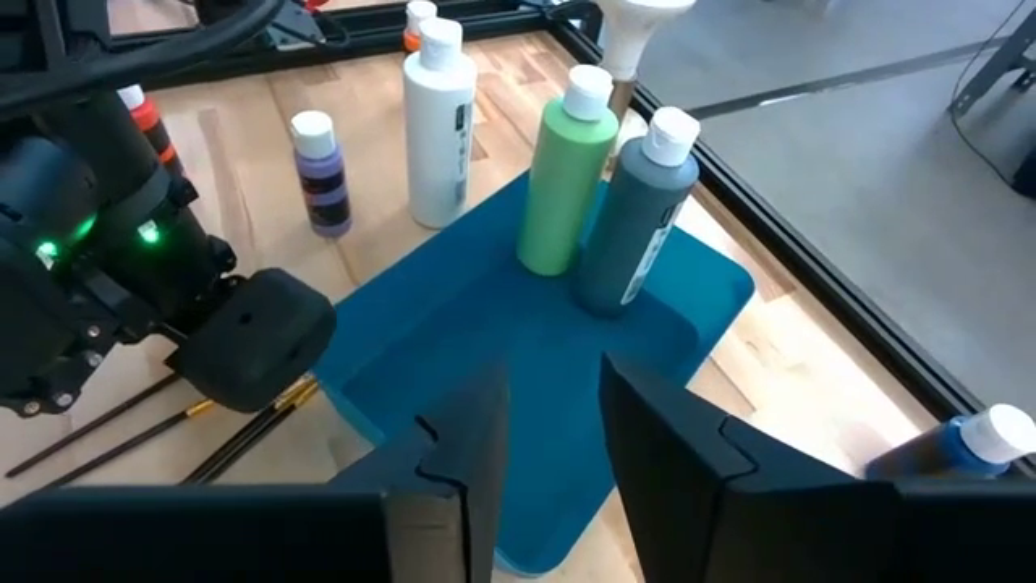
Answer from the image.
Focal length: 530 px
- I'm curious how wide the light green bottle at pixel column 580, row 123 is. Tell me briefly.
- Maybe 47 mm.
